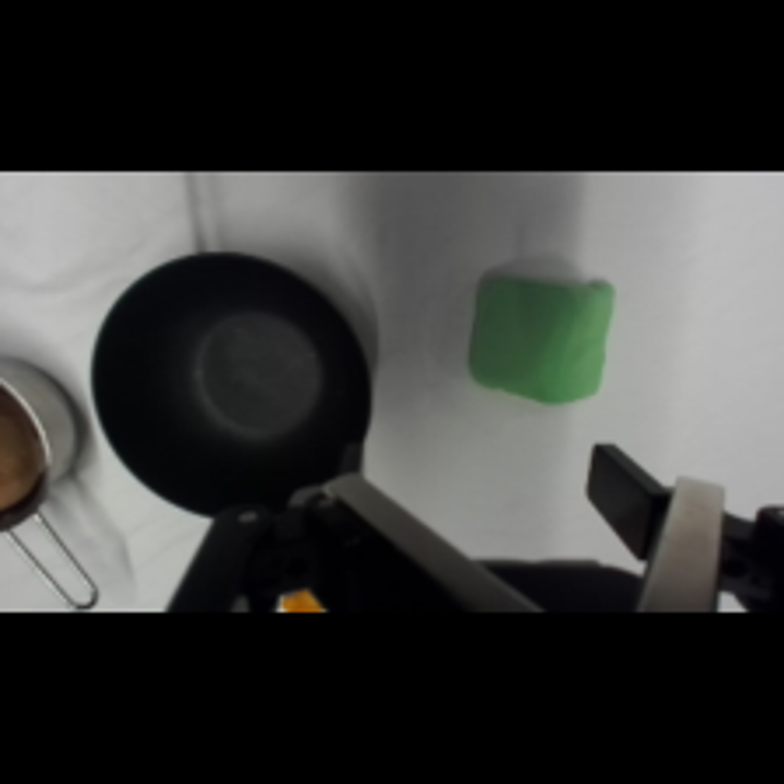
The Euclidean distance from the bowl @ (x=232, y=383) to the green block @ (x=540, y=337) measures 22.5 cm.
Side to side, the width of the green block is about 8.8 cm.
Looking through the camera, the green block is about 28.0 cm away.
